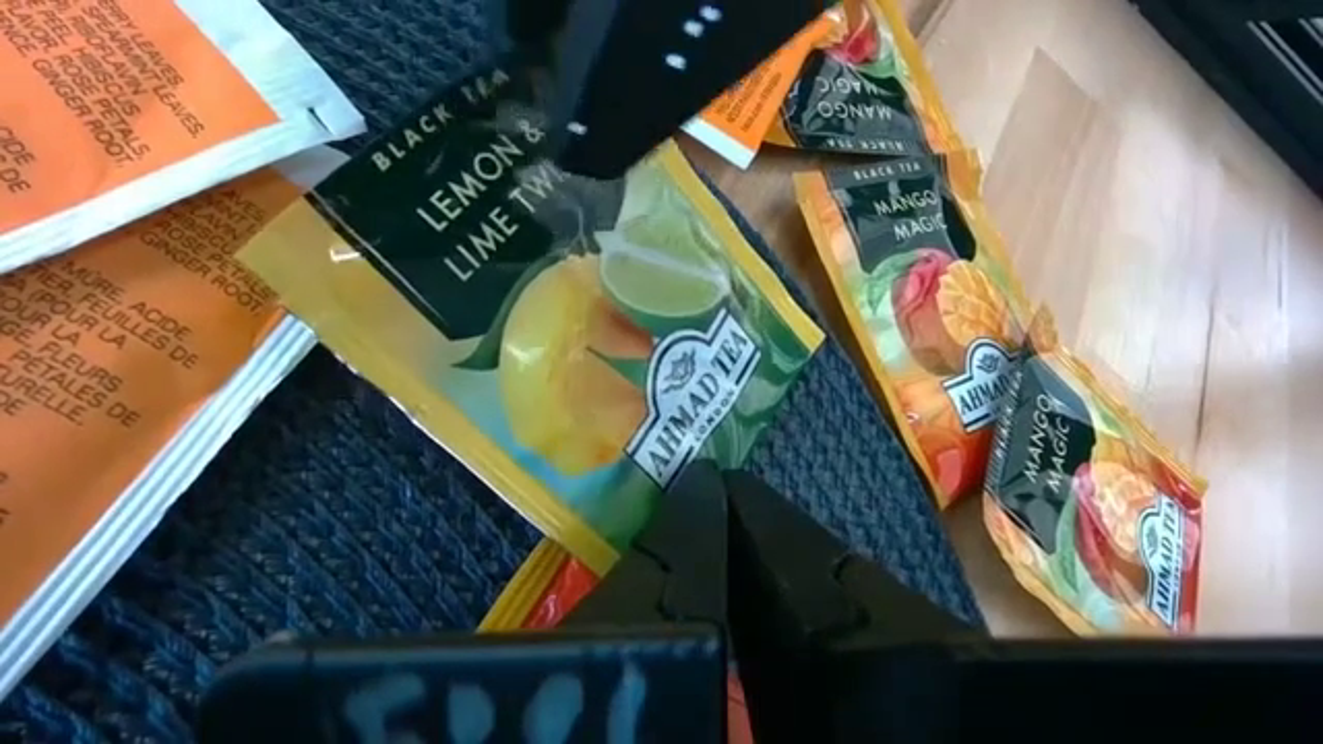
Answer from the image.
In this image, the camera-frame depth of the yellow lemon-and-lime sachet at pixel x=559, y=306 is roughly 0.097 m.
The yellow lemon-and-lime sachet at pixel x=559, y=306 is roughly 0.067 m across.
